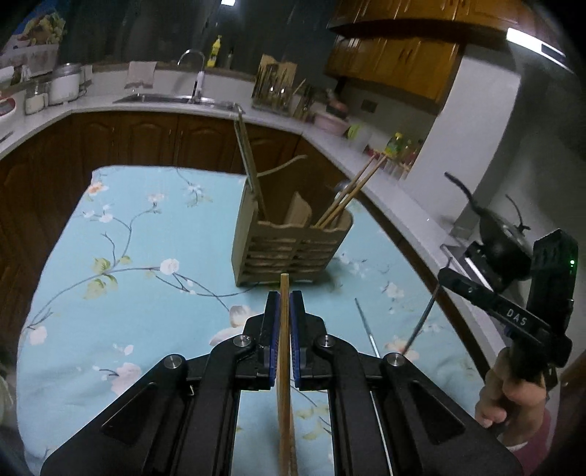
### Range to the spatula handle near 249,157? (Unit: centimetres) Just the number.
22.6

### Find the real distance, not the image one, between the spatula handle near 249,157 and the wooden chopstick near 284,366. (Unit: centimetres) Just the number.
19.9

### what is distance between the floral blue tablecloth near 109,238 and the point at 273,392
(Unit: centimetres) Just the number.
33.5

